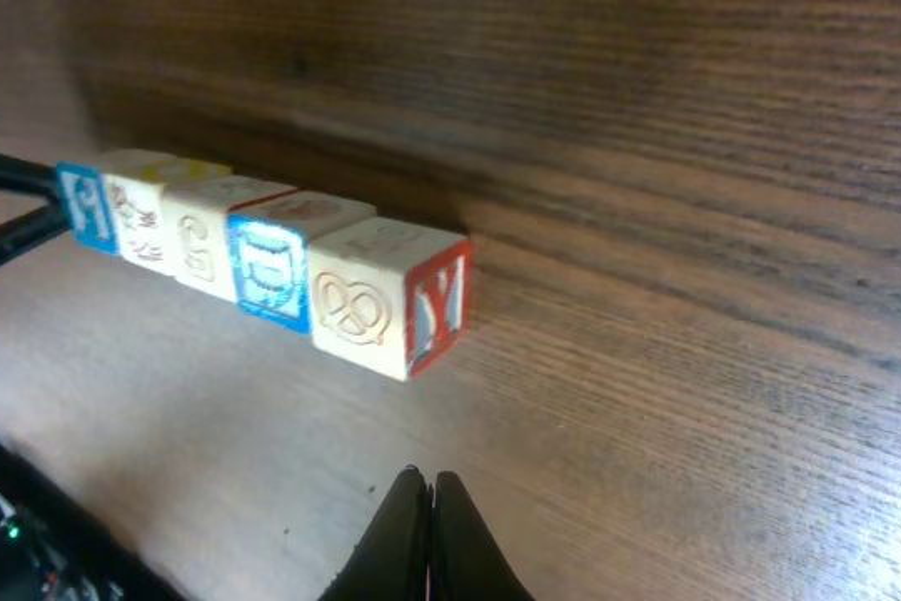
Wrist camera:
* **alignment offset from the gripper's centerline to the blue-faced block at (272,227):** Left by 4 cm; up by 3 cm.
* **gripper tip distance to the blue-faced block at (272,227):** 8 cm.
